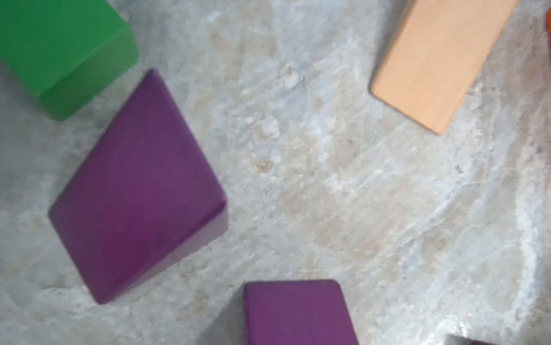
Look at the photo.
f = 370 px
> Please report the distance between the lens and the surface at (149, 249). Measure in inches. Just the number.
3.2
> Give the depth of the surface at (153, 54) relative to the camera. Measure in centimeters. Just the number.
11.9
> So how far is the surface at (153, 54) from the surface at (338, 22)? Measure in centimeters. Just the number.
6.0
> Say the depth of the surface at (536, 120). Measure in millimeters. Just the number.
134
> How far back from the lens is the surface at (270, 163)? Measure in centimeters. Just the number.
11.6
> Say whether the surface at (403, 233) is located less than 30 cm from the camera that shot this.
Yes
